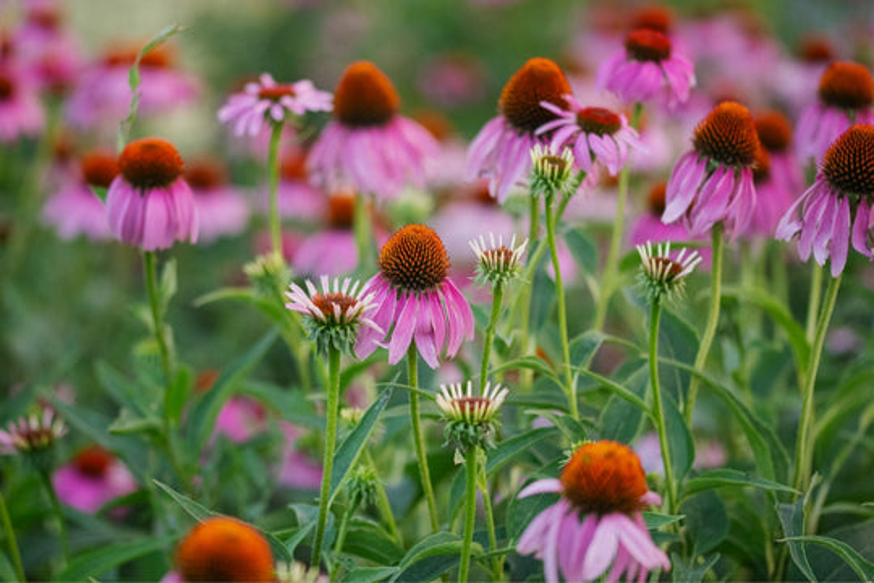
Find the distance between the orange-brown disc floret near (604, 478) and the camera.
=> Roughly 54.8 centimeters.
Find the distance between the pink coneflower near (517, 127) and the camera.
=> Roughly 77.2 centimeters.
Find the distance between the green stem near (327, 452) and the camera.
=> Roughly 61.5 centimeters.
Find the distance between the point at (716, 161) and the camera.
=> Roughly 70.0 centimeters.
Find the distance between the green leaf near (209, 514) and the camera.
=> Roughly 62.6 centimeters.
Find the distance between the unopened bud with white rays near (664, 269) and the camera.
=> Roughly 64.3 centimeters.
